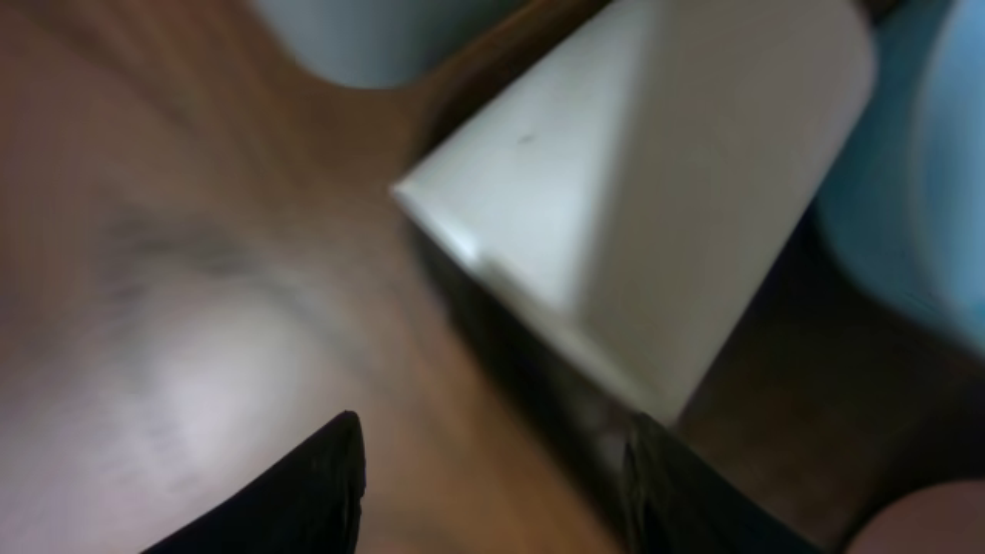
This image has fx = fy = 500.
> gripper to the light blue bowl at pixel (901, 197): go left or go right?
right
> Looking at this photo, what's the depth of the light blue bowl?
12.0 centimetres
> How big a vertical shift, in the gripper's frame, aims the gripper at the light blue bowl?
3.8 centimetres up
